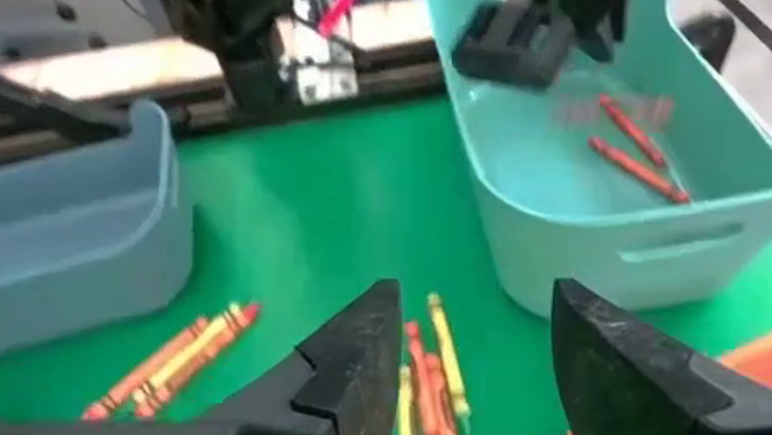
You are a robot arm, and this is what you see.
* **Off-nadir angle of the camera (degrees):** 42
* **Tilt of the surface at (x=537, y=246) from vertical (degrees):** 11
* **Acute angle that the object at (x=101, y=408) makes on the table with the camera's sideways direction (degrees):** 46
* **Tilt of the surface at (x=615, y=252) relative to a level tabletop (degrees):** 82
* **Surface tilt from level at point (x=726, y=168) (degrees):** 85
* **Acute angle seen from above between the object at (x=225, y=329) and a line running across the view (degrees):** 48
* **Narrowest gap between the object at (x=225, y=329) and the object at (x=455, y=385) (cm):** 11.2
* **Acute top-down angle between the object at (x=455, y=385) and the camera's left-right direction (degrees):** 82
